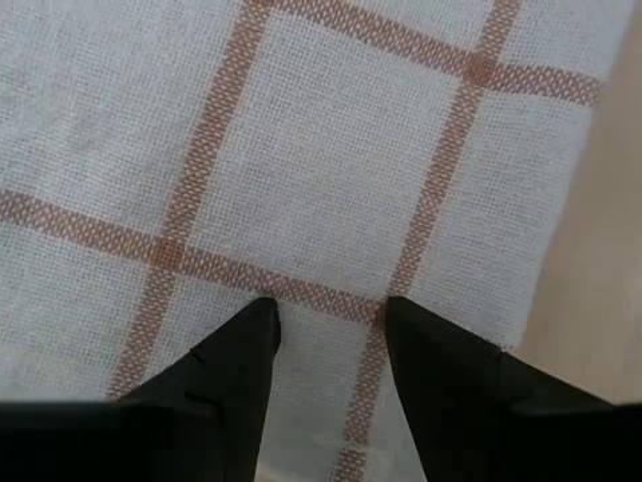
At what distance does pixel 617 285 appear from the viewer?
0.387 ft

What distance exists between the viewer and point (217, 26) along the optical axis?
0.303 feet

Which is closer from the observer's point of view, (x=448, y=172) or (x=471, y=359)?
(x=471, y=359)

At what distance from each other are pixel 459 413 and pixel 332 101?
68 millimetres

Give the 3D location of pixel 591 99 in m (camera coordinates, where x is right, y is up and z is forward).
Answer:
(0.066, 0.035, 0.109)

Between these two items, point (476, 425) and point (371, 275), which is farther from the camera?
point (371, 275)

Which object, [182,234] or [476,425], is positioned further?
[182,234]

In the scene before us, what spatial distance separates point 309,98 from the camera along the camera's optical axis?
98 millimetres

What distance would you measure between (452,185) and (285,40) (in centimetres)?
5.1

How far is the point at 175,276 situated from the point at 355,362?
4.9cm

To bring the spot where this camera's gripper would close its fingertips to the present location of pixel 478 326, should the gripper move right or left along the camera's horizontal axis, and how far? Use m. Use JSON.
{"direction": "right", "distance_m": 0.036}

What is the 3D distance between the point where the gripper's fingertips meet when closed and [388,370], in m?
0.018

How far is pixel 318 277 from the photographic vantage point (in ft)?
0.341

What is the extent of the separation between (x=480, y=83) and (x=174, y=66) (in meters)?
0.070

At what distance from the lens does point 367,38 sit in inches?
3.86

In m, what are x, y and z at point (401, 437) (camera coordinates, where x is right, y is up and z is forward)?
(0.021, -0.051, 0.113)

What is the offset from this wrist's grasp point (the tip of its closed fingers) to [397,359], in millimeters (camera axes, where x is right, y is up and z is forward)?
(14, -6, -13)

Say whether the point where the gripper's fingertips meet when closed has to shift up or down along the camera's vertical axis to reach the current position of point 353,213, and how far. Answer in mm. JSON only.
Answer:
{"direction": "up", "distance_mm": 27}

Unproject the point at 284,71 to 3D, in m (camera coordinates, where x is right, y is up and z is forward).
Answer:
(-0.008, 0.037, 0.096)

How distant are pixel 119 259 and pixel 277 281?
0.119 feet

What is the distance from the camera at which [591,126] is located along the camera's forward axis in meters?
0.110

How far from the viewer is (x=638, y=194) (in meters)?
0.115

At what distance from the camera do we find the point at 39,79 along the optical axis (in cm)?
8.8

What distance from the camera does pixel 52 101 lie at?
3.50 inches

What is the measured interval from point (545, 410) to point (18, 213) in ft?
0.345
